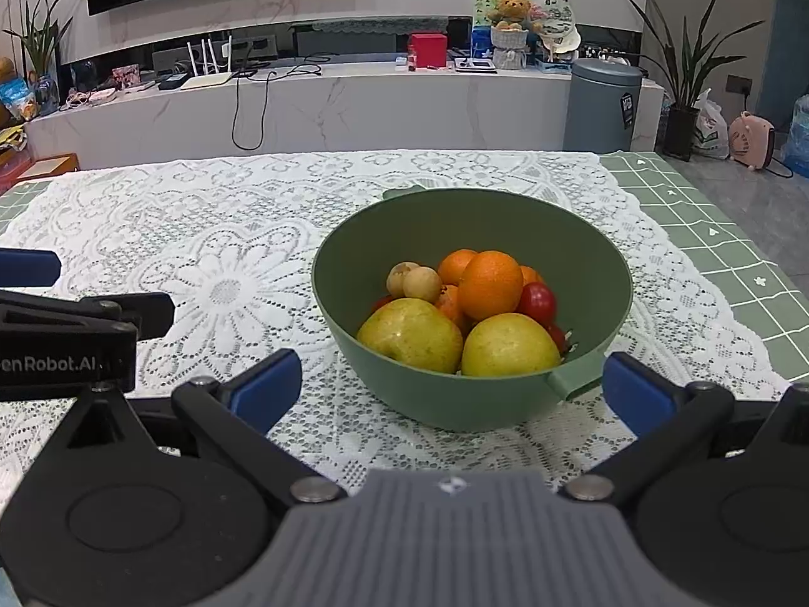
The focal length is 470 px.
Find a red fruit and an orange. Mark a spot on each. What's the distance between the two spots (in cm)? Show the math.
Red fruit: pixel (539, 303), depth ≈ 30.1 cm
Orange: pixel (490, 289), depth ≈ 29.4 cm
Offset in the image plane ≈ 3.4 cm
Depth offset = 30.1 − 29.4 = 0.7 cm
Total distance = √(offset in the image plane² + depth offset²) = √(3.4² + 0.7²) = 3.5 cm
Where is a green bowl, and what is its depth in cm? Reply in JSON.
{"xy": [417, 224], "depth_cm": 36.2}
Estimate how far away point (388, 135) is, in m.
1.68
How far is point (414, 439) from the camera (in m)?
0.27
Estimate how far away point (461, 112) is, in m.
1.66
